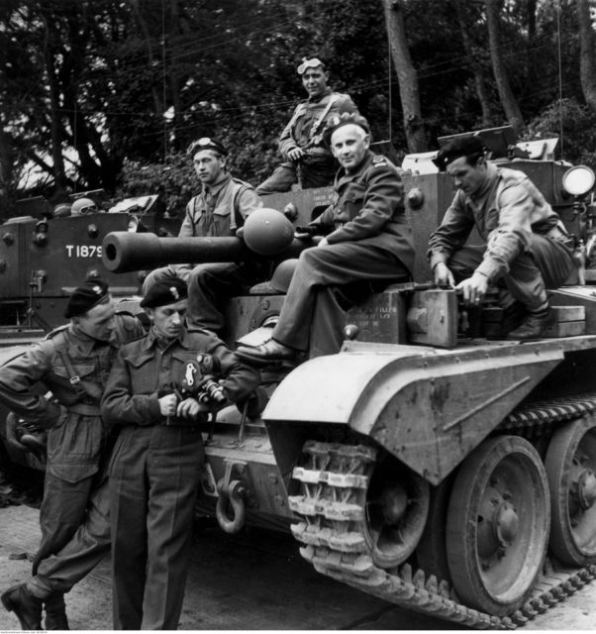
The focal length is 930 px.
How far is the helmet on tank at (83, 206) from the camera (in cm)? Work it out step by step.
Opposite edges: (70, 209), (96, 205)
Physical size ≈ 30.6 cm
Size in pixels = √((96 - 70)² + (209 - 205)²) = 26 px
Distance = focal length × physical size / size in pixels = 930 × 30.6 / 26 = 1094.5 cm
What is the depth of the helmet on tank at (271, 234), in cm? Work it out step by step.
Opposite edges: (241, 231), (294, 231)
Physical size ≈ 29.3 cm
Size in pixels = 294 - 241 = 53 px
Distance = focal length × physical size / size in pixels = 930 × 29.3 / 53 = 514.1 cm
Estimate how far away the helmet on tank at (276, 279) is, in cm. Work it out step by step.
Opposite edges: (254, 295), (297, 258)
Physical size ≈ 32.9 cm
Size in pixels = √((297 - 254)² + (295 - 258)²) = 57 px
Distance = focal length × physical size / size in pixels = 930 × 32.9 / 57 = 536.8 cm
